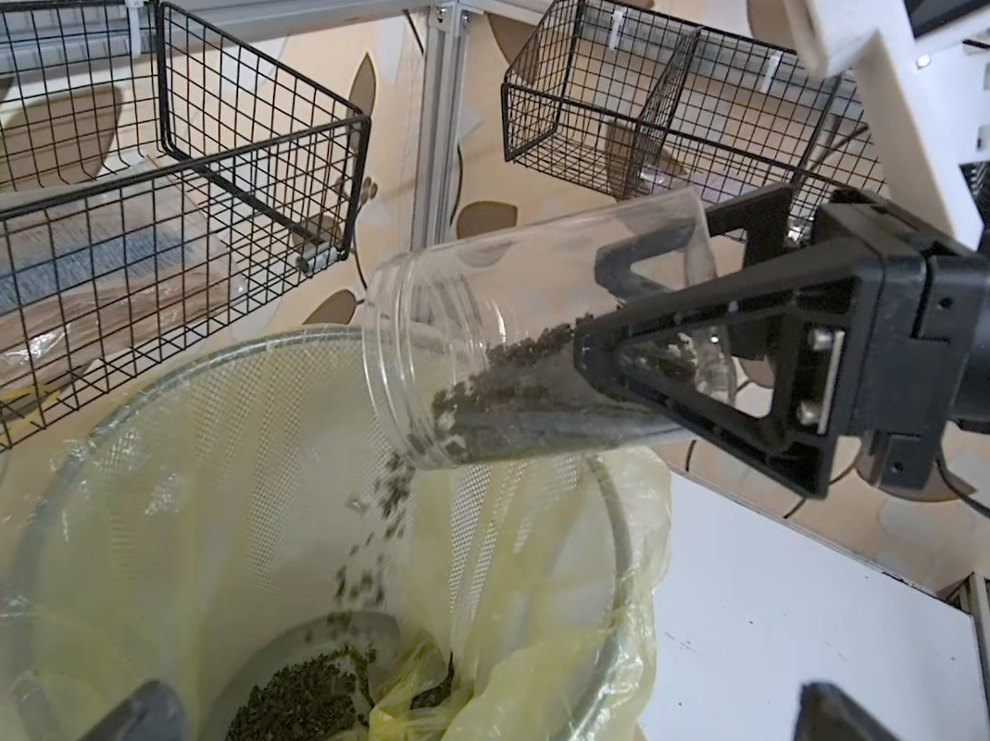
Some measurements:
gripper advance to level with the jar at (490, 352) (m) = 0.141
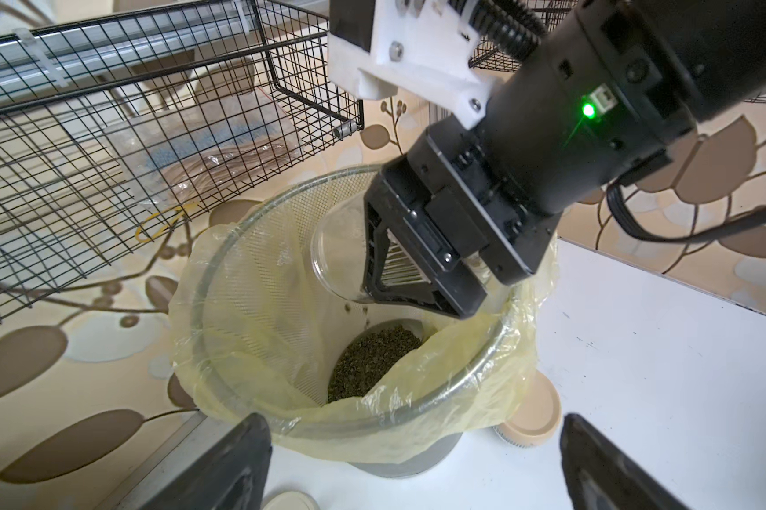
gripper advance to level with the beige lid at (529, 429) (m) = 0.153
